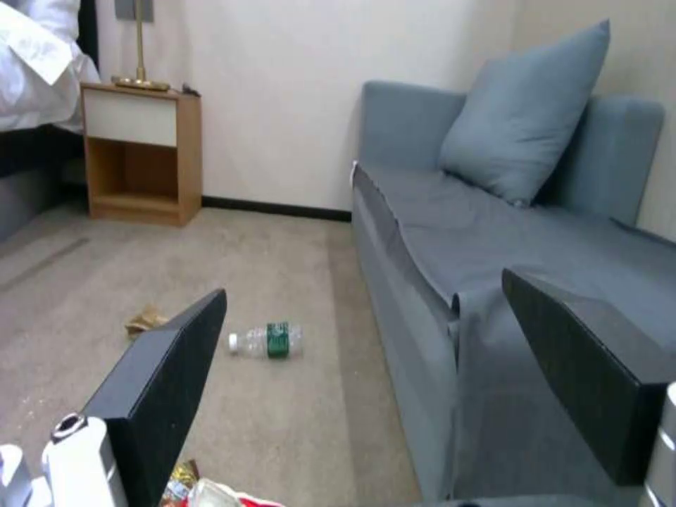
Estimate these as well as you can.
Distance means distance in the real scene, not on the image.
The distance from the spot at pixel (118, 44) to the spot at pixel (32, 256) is 0.92 m.
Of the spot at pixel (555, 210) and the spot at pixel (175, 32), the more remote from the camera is the spot at pixel (175, 32).
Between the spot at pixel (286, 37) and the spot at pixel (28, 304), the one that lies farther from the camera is the spot at pixel (286, 37).
